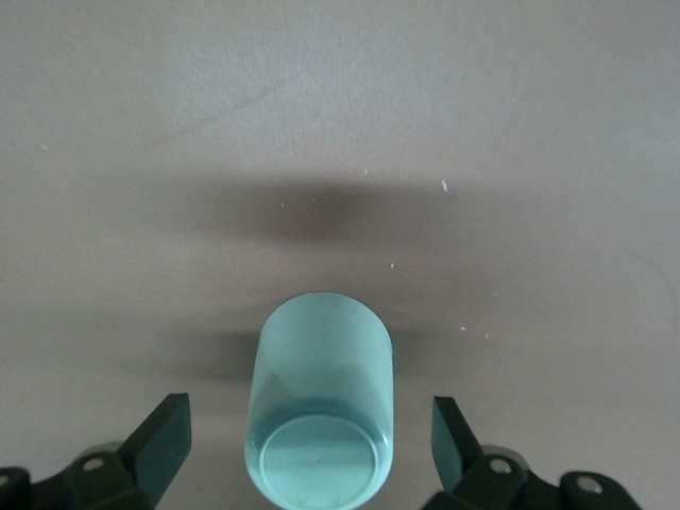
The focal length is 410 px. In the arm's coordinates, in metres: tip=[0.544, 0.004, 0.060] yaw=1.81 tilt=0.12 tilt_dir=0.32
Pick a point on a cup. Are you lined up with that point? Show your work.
Cup: at (322, 398)
Spot straight below the gripper: (315, 406)
Error right in the picture: about 0.004 m
Error up in the picture: about 0.016 m
Picture right, in the arm's axes = (cos(yaw), sin(yaw)) = (cos(1.81), sin(1.81)) = (-0.237, 0.972)
Picture up, in the arm's axes = (-sin(yaw), cos(yaw)) = (-0.972, -0.237)
Move = error right * picture right + error up * picture up = 0.004 * (-0.237, 0.972) + 0.016 * (-0.972, -0.237) = (-0.017, 0.000) m
New position = tip + move = (0.544, 0.004) + (-0.017, 0.000) = (0.527, 0.004) m
Distance to move = sqrt((-0.017)^2 + 0.000^2) = 0.017 m
Lined up (within 0.02 m)? 0.017 < 0.02, so yes
